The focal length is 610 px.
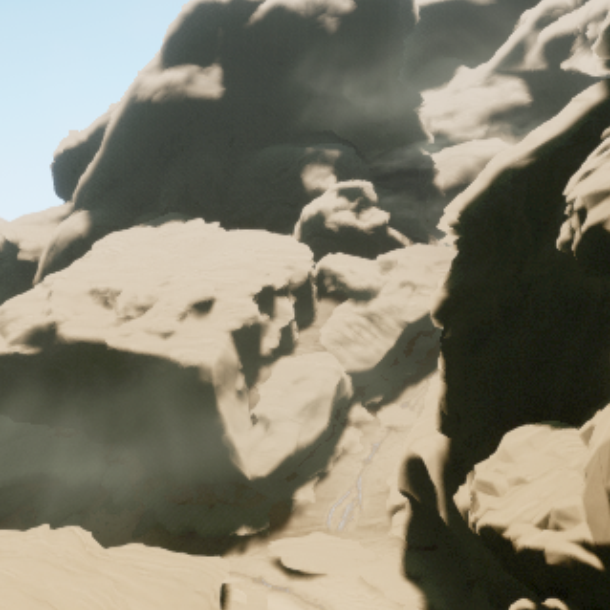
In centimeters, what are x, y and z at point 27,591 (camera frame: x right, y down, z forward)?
(-1002, 1024, 2138)

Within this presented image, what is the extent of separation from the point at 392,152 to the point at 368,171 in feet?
16.1

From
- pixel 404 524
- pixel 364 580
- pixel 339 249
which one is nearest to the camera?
pixel 364 580

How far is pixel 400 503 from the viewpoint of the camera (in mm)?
38292

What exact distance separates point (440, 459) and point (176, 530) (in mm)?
17592

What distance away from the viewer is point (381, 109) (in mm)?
80264

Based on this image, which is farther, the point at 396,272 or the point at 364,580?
the point at 396,272

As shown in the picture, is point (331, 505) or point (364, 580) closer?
point (364, 580)

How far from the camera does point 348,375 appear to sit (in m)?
48.2

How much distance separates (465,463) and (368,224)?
3208cm

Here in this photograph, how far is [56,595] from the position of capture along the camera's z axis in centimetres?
2201

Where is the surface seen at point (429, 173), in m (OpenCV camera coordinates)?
(14.25, -16.39, 77.33)

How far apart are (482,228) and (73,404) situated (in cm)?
3377

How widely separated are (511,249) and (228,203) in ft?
161

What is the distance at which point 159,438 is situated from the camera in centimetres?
4161

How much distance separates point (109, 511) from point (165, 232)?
28474 millimetres

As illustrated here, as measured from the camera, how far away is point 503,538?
1905 cm

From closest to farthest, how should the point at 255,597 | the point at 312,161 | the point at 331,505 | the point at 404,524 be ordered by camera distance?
the point at 255,597 < the point at 404,524 < the point at 331,505 < the point at 312,161

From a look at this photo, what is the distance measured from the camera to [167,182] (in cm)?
7295

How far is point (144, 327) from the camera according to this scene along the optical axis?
46.1 m

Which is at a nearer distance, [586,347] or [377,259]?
[586,347]

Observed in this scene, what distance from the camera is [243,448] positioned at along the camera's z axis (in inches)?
1607

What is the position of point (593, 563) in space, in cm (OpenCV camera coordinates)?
(643, 587, 1651)
